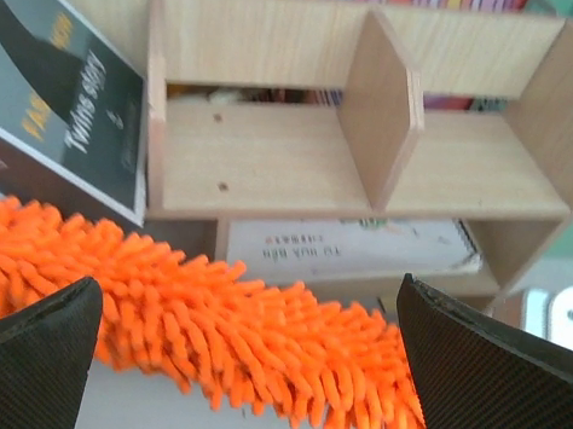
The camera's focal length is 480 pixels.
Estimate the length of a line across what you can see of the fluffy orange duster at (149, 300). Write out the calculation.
Physical span ≈ 7.5 cm
Edges: (131, 366), (166, 244)
Span in the image = √((166 − 131)² + (366 − 244)²) = 127 px
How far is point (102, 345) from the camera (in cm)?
25.5
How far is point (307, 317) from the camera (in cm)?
29.3
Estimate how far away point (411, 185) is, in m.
0.427
